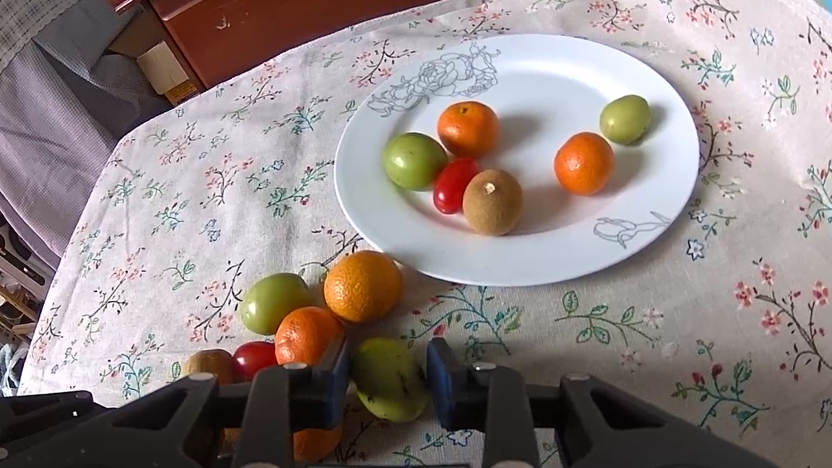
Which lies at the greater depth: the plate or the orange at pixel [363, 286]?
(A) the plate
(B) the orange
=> (A) the plate
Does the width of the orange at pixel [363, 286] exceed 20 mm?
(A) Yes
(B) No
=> (A) Yes
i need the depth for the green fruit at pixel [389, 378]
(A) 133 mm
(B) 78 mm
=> (A) 133 mm
